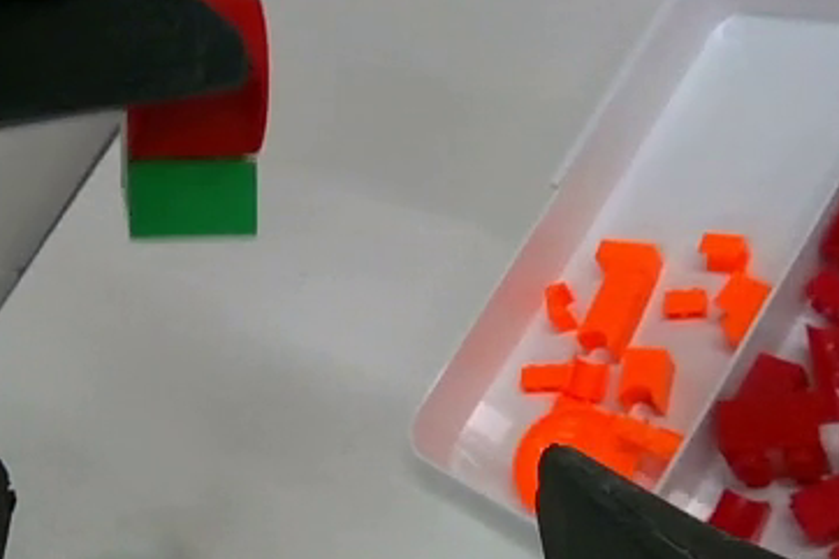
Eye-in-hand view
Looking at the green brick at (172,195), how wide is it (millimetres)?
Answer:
18
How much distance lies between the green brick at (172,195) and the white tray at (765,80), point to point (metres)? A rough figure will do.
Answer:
0.31
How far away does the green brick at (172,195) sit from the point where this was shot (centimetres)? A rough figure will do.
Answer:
22
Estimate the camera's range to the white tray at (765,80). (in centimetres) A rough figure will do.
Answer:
40
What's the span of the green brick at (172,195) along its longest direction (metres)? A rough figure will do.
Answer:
0.03
